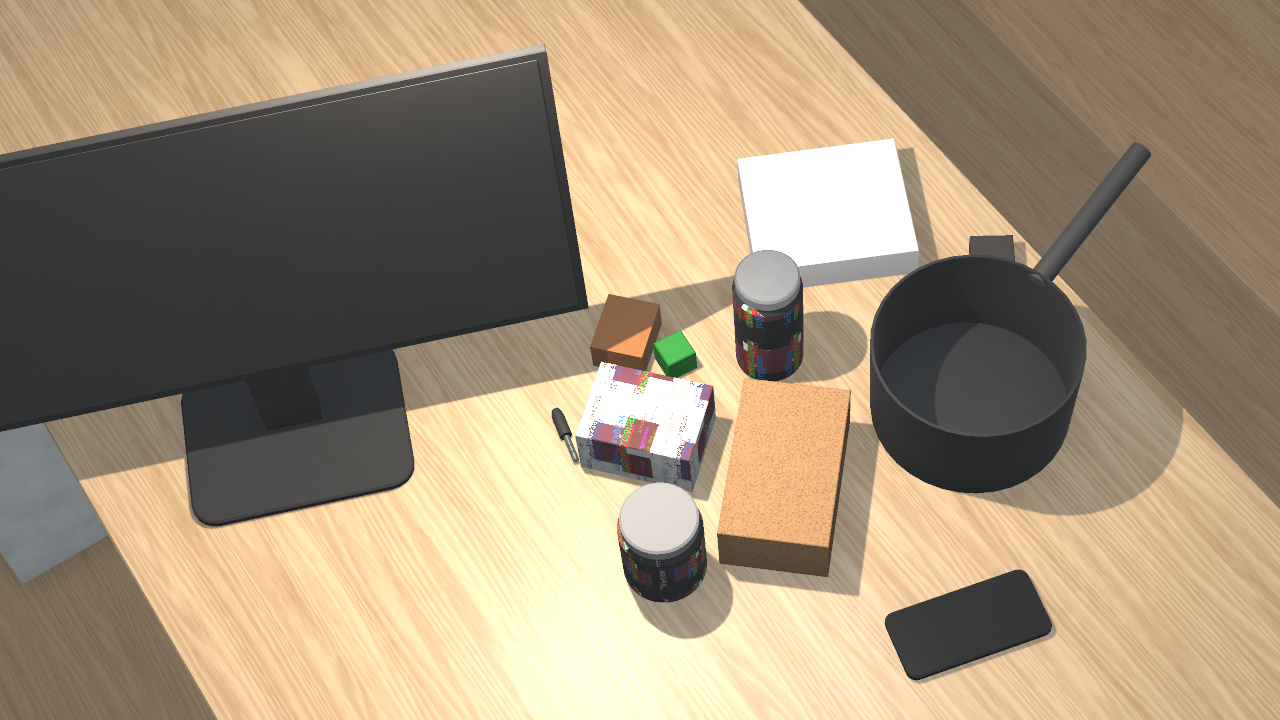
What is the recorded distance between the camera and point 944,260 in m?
2.014

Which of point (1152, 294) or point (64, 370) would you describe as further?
point (1152, 294)

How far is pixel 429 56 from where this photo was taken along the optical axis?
2341mm

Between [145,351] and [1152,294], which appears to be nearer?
[145,351]

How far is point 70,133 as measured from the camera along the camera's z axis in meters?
2.319

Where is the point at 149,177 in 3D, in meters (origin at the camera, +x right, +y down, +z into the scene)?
(-0.399, -0.148, 1.716)

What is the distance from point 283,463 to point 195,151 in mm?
457

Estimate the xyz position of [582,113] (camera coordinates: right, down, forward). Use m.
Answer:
(-0.062, -0.267, 2.284)

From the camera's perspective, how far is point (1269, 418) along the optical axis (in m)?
3.066

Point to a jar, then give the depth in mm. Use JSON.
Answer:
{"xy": [768, 315], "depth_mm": 1983}

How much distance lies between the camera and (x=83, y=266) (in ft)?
5.890

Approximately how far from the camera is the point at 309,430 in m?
2.087

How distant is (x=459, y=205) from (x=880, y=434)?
1.590 feet

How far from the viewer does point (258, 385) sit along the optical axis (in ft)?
6.625

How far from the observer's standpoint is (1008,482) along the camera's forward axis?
2000 millimetres

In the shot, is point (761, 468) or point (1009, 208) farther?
point (1009, 208)

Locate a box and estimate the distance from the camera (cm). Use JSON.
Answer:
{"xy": [784, 477], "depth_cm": 196.2}

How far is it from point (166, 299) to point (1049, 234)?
175.7cm

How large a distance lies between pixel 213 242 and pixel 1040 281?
0.770 metres
